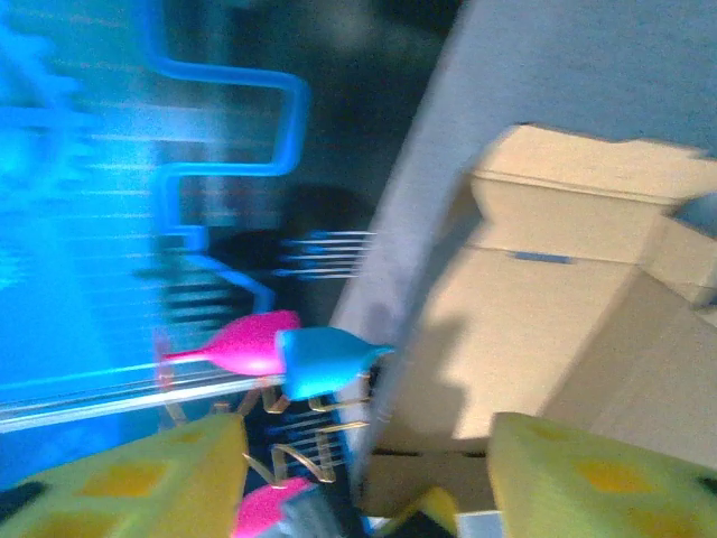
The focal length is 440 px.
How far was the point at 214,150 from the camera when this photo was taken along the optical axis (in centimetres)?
47.8

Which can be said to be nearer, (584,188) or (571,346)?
(584,188)

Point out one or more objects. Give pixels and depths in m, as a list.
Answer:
- paper box (538, 303): 0.263 m

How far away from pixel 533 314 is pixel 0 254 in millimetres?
587

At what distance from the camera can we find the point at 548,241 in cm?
23.7

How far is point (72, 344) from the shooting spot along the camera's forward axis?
0.697 metres

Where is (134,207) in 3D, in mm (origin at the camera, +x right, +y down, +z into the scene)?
(-265, -77, 512)

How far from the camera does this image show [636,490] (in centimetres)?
6.4

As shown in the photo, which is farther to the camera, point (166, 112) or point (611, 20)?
point (166, 112)

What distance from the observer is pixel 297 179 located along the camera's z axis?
0.545 metres

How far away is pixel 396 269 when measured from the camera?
60.3cm

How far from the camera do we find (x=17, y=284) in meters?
0.558

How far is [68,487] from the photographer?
6.3cm

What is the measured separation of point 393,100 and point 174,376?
2.236 ft

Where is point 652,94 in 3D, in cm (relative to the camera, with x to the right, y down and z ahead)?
(17.8, -10.9, 26.4)

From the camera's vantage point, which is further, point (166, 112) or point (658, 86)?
point (166, 112)

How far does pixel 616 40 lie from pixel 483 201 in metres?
0.176

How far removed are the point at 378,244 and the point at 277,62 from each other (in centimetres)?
30.4
